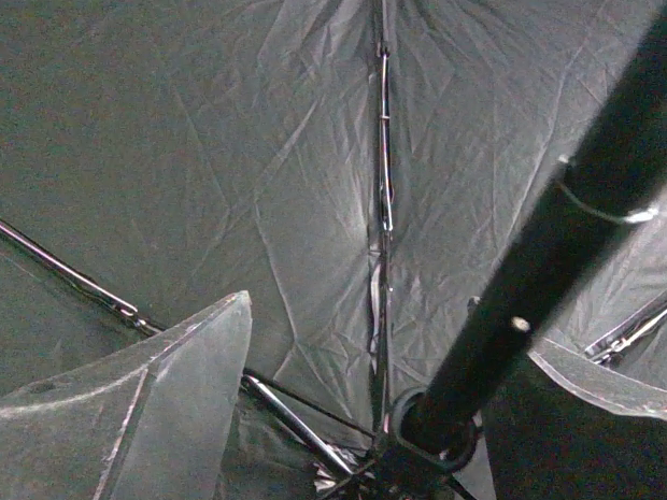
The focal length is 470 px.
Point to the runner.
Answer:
[437, 432]

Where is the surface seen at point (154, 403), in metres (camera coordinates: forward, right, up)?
(0.089, -0.033, -0.028)

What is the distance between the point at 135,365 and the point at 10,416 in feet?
0.118

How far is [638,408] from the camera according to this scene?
5.7 centimetres

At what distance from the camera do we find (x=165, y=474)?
9.4 cm

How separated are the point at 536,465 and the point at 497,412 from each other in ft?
0.090

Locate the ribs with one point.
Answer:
(384, 153)

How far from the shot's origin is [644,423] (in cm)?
4.7

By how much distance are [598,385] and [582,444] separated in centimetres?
1.5

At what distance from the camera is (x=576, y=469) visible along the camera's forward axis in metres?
0.065

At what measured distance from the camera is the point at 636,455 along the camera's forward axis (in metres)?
0.050

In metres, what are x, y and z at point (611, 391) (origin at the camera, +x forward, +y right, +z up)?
(0.069, 0.043, -0.022)

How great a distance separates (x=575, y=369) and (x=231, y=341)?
0.089 m

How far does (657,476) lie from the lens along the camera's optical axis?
0.165ft

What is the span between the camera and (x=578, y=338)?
272 millimetres

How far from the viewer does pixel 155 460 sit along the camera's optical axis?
0.296 feet
